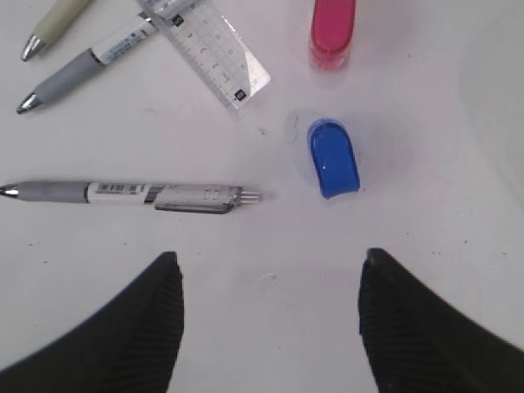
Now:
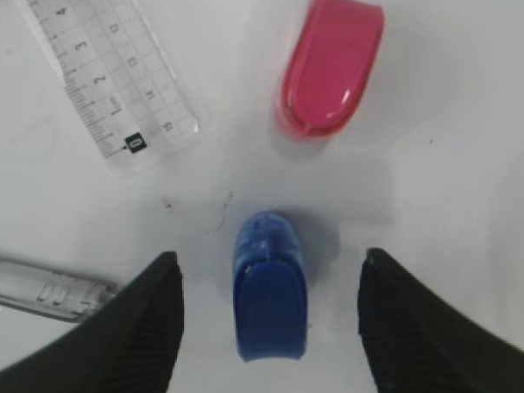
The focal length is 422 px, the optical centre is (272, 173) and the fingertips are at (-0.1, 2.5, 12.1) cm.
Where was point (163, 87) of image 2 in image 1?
[249, 60]
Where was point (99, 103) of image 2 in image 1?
[217, 78]
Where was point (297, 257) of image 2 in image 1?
[341, 125]
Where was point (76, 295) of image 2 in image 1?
[223, 194]
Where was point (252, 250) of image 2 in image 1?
[316, 127]
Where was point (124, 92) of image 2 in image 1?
[229, 69]
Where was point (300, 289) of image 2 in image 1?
[347, 141]
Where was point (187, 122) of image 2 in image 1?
[265, 76]
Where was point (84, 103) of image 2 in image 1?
[210, 80]
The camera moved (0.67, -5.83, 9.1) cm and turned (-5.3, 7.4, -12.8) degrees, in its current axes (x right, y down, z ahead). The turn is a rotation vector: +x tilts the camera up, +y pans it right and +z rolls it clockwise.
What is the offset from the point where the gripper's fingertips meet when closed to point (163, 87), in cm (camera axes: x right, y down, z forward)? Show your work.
In image 1: (249, 60)
Lens distortion: small
Corrected for the turn = (249, 60) rotated by (5.3, -7.4, 12.8) degrees = (224, 7)
Parallax in y = 7 - 87 = -80 px
Pixels from centre = 7 - 173 = -166 px
Depth = (focal length × move down - pixels from centre × move ahead) / parallax = (422 × (-5.83) - (-166) × 9.1) / (-80) = (-2460.26 - (-1510.6)) / (-80) = -949.66 / (-80) = 11.9 cm
Right of the camera = (x - centre x) × depth / focal length = (163 - 272) × 11.9 / 422 = -3.1 cm
Down from the camera = (y - centre y) × depth / focal length = (87 - 173) × 11.9 / 422 = -2.4 cm
From the fingertips = (right, down, depth) - fingertips = (-3.1, -2.4, 11.9) - (-0.1, 2.5, 12.1) = (-3.0, -4.9, -0.2) cm
Between the fingers? no
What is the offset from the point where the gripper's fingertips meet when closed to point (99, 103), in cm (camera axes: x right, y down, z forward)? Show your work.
In image 1: (217, 78)
Lens distortion: small
Corrected for the turn = (217, 78) rotated by (5.3, -7.4, 12.8) degrees = (187, 17)
Parallax in x = 187 - 99 = 88 px
Pixels from centre = 187 - 272 = -85 px
Depth = (focal length × move right - pixels from centre × move ahead) / parallax = (422 × 0.67 - (-85) × 9.1) / 88 = (282.74 - (-773.5)) / 88 = 1056.24 / 88 = 12.0 cm
Right of the camera = (x - centre x) × depth / focal length = (99 - 272) × 12.0 / 422 = -4.9 cm
Down from the camera = (y - centre y) × depth / focal length = (103 - 173) × 12.0 / 422 = -2.0 cm
From the fingertips = (right, down, depth) - fingertips = (-4.9, -2.0, 12.0) - (-0.1, 2.5, 12.1) = (-4.8, -4.5, -0.1) cm
Between the fingers? no
